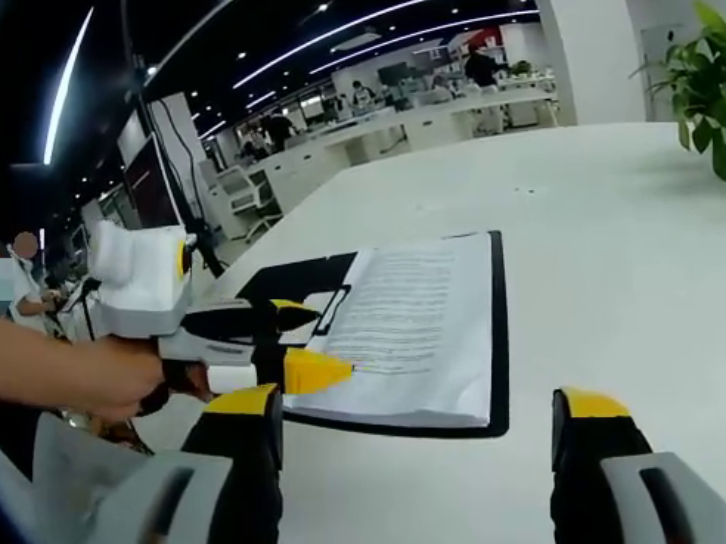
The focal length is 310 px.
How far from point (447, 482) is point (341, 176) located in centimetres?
112.3

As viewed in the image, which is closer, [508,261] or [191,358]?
[191,358]

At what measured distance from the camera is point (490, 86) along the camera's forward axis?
11.594ft

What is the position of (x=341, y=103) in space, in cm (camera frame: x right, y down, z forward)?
(-52.2, -331.3, 554.7)

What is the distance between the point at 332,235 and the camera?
66.6cm

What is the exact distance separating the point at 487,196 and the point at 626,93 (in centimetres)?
262.1

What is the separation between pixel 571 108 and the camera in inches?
77.35

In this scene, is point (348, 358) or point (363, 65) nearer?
point (348, 358)

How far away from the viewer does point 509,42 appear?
4.53 meters

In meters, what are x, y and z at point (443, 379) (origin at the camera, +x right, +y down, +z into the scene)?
(0.066, 0.093, 0.249)

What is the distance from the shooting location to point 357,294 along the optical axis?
418 millimetres

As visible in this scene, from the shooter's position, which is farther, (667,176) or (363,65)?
(363,65)

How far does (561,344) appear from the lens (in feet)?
0.78

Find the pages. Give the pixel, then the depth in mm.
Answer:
(413, 304), 359 mm

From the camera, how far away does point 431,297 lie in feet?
1.17

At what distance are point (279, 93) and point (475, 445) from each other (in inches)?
260.68

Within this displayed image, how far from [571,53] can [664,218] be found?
2.49m

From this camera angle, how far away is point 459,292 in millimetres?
344
